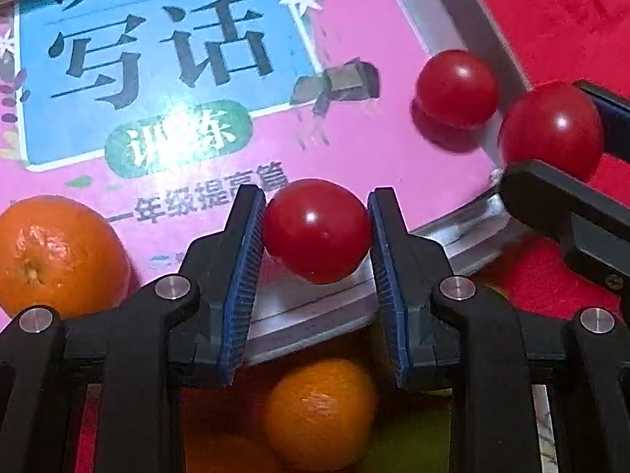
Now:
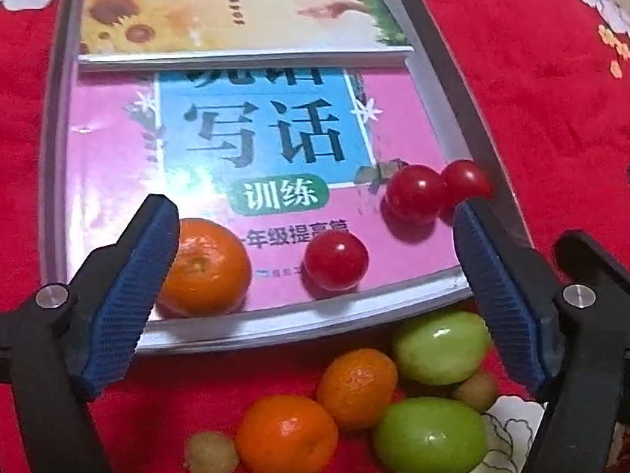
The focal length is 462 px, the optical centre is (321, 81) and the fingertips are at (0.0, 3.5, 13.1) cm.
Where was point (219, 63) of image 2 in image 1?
out of view
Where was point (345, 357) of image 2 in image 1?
[295, 378]
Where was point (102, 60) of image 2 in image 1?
out of view
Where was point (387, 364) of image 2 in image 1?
[356, 378]
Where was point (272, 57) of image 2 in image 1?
out of view
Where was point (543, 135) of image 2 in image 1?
[557, 7]
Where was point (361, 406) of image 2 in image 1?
[322, 444]
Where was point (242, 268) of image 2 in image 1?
[105, 264]
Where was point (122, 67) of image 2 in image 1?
out of view
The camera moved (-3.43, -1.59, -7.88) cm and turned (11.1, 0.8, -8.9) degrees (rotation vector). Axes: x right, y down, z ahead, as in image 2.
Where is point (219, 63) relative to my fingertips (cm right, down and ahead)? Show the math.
In image 1: out of view, so can't triangulate
Depth ≈ 25.3 cm
Right of the camera = (x - centre x) × depth / focal length = (219 - 321) × 25.3 / 462 = -5.6 cm
Down from the camera = (y - centre y) × depth / focal length = (63 - 81) × 25.3 / 462 = -1.0 cm
Offset = (right, down, depth) - fingertips = (-5.6, -1.0, 25.3) - (0.0, 3.5, 13.1) = (-5.6, -4.5, 12.2) cm
Would the fingertips close on that exact spot? no
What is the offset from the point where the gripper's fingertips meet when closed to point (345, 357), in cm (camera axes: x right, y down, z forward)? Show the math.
In image 1: (295, 378)
Lens distortion: significant, but it mostly cancels in the depth
With the camera's turn undone = (295, 378) rotated by (-11.1, -0.8, 8.9) degrees = (223, 515)
Parallax in y = 515 - 357 = 158 px
Pixels from centre = 515 - 81 = 434 px
Depth = (focal length × move down - pixels from centre × move ahead) / parallax = (462 × (-1.59) - 434 × (-7.88)) / 158 = (-734.58 - (-3419.92)) / 158 = 2685.34 / 158 = 17.0 cm
Right of the camera ≈ 1.0 cm
Down from the camera ≈ 11.7 cm
Offset = (right, down, depth) - fingertips = (1.0, 11.7, 17.0) - (0.0, 3.5, 13.1) = (1.0, 8.2, 3.9) cm
Would the fingertips close on that exact spot? no
